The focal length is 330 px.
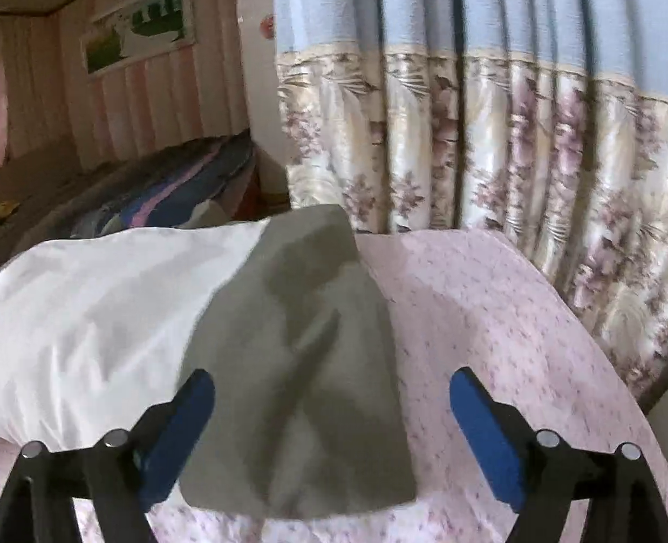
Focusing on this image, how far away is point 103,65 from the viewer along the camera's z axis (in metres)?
2.20

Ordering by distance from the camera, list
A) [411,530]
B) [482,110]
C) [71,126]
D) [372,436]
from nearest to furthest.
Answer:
[411,530], [372,436], [482,110], [71,126]

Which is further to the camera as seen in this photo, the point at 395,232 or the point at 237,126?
the point at 237,126

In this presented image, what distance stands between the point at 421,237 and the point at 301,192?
18.7 centimetres

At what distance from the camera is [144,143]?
2.73 m

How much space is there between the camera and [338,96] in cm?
33.0

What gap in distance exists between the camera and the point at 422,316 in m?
0.28

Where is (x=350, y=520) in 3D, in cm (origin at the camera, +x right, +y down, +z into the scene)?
(0.9, 13.2, 14.0)

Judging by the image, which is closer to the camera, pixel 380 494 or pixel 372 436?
pixel 380 494

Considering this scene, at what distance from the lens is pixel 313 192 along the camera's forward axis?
1.525ft

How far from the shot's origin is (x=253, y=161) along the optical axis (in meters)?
2.10

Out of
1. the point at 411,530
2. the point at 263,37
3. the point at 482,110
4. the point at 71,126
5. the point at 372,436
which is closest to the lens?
the point at 411,530

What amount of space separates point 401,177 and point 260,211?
6.875ft

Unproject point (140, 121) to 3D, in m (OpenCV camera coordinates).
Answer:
(-1.887, -1.474, 2.604)

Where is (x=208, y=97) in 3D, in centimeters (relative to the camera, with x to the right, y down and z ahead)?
(-113.7, -159.3, 257.8)

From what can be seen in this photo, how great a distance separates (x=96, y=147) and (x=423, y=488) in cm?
383.7

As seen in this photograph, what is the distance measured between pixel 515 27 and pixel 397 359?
1.321 ft

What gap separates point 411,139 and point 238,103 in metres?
2.82

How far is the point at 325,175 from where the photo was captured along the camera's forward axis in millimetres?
436

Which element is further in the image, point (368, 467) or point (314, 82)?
point (314, 82)

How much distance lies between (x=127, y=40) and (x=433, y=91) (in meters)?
3.38

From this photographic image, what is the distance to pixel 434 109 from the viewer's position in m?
0.36

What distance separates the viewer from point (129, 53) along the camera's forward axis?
7.207ft
